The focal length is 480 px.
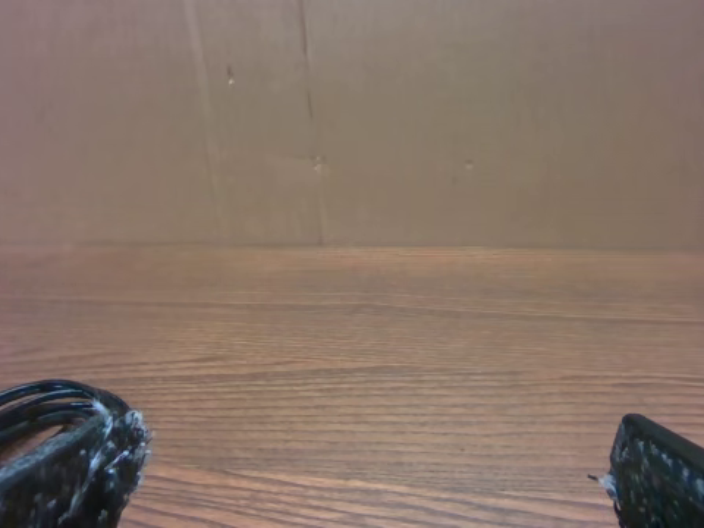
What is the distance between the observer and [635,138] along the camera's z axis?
0.537m

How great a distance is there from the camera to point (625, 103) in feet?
1.721

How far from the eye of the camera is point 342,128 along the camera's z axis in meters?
0.598

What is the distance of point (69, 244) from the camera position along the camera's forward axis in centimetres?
73.9

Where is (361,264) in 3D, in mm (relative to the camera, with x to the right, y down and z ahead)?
(13, 1, 602)

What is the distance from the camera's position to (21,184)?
716mm

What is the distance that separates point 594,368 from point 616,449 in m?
0.338

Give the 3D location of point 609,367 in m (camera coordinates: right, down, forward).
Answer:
(0.217, 0.087, 0.387)

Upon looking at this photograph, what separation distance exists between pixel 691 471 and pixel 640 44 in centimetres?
57.2

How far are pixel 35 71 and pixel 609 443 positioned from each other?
76.7 cm

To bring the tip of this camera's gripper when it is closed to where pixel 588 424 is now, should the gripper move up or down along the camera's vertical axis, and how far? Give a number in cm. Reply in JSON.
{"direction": "down", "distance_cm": 8.3}

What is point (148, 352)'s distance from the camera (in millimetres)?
463

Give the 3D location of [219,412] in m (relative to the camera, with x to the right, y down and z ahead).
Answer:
(-0.104, 0.117, 0.381)

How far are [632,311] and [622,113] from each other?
236mm

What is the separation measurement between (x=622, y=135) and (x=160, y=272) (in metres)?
0.594

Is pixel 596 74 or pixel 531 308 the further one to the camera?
pixel 596 74

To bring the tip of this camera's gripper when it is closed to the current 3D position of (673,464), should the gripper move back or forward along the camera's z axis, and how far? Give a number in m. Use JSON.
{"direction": "back", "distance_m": 0.022}

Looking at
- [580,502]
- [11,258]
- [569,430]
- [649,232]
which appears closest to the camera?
[580,502]

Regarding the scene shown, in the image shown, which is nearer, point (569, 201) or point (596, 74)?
point (596, 74)

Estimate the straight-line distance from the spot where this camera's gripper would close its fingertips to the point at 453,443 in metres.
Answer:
0.263

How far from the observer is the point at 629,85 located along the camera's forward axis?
51.6cm

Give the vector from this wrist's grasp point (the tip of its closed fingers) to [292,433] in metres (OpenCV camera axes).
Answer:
(-0.049, 0.090, 0.260)

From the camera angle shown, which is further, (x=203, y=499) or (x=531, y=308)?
(x=531, y=308)

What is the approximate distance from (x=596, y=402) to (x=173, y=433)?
32.1 centimetres

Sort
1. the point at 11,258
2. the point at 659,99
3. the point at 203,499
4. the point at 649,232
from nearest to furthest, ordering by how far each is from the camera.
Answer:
the point at 203,499 < the point at 659,99 < the point at 649,232 < the point at 11,258

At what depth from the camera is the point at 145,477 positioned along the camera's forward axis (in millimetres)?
330

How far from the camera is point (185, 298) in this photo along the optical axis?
21.85 inches
